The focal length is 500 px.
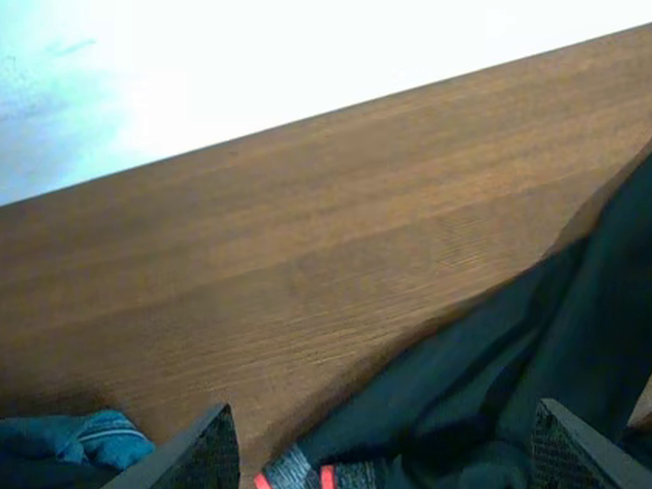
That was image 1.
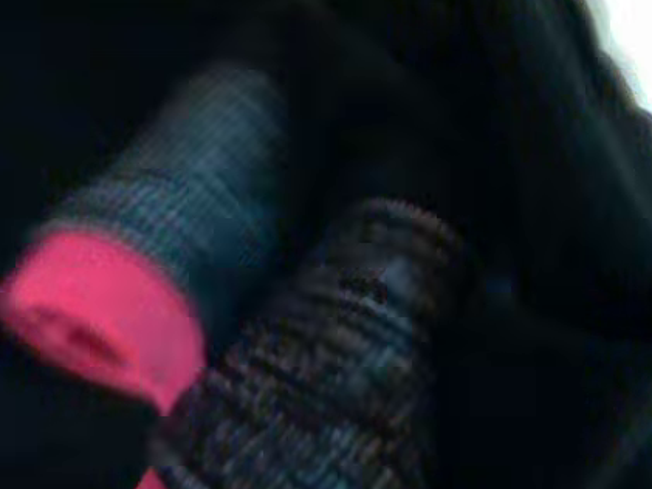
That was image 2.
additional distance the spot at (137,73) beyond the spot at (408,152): 30mm.
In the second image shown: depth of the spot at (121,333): 101mm.
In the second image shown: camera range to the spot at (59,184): 152mm.
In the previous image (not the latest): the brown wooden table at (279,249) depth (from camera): 509mm.
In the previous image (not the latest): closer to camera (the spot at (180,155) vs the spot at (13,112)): The spot at (13,112).
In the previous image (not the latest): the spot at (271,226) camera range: 518mm.
